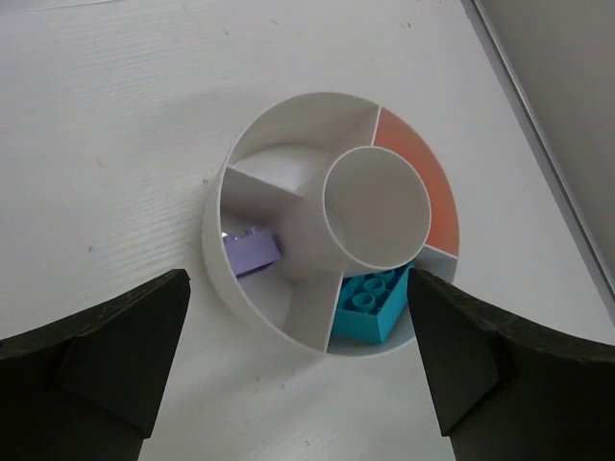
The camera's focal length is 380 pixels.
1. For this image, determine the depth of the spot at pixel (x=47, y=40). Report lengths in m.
0.247 m
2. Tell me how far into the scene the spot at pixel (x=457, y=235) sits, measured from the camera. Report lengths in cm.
23.0 cm
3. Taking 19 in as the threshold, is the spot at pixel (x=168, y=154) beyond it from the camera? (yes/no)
no
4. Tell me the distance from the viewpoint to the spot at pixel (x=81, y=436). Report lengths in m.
0.080 m
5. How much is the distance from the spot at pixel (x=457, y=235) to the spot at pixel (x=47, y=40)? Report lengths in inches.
11.6 in
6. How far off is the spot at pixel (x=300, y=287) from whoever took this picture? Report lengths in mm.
255 mm
